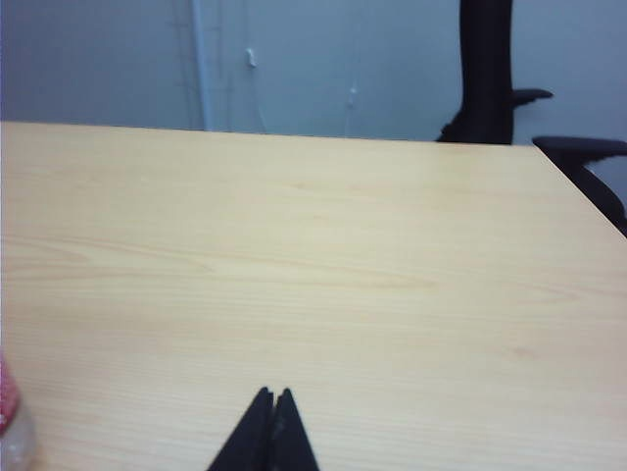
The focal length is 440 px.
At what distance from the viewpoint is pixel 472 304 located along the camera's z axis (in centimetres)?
35.4

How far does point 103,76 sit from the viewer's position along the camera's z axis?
1.808m

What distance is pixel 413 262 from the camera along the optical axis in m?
0.405

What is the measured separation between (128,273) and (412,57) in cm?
154.5

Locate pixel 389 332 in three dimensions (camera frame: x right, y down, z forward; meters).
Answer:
(0.051, 0.071, 0.324)

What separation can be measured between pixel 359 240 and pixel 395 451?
22.2 cm

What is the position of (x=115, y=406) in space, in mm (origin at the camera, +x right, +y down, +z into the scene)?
(-120, 102, 264)

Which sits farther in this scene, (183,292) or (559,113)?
(559,113)

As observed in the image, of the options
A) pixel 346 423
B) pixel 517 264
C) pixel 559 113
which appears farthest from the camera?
pixel 559 113

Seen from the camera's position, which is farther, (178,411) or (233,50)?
(233,50)

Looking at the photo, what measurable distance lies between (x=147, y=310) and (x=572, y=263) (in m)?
0.368

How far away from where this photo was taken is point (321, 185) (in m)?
0.543

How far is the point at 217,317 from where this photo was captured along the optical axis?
1.095ft

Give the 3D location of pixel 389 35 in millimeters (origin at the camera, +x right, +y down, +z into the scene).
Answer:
(259, -729, 1646)

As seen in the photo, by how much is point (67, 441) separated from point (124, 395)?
1.46 inches

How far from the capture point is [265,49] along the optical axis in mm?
1717

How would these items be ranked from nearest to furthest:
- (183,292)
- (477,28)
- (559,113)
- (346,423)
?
1. (346,423)
2. (183,292)
3. (477,28)
4. (559,113)

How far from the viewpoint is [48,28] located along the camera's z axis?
1.731 meters

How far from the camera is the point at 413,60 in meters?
1.666

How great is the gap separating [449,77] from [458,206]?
133.4cm

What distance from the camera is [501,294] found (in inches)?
14.37

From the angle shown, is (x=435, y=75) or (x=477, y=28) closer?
(x=477, y=28)

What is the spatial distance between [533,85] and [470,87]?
61.2 centimetres
